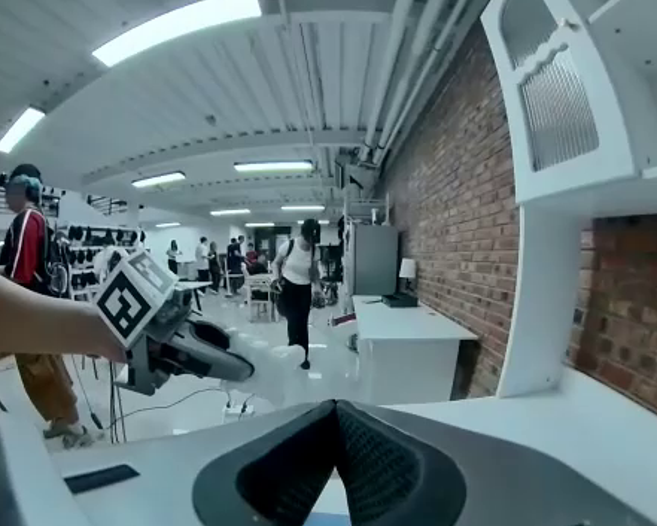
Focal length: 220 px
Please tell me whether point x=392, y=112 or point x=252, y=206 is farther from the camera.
point x=252, y=206
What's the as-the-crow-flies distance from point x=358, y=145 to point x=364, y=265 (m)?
1.71
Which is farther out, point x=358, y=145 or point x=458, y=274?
point x=358, y=145
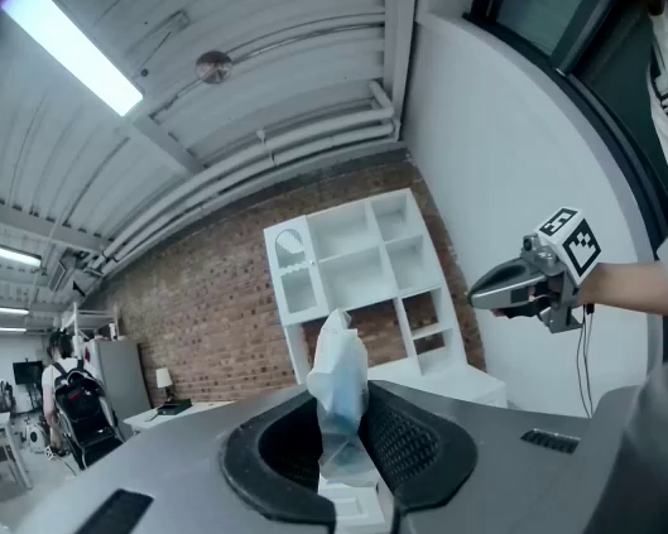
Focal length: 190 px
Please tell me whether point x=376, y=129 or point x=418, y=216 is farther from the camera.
point x=376, y=129
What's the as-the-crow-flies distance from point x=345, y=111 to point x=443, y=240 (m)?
1.45
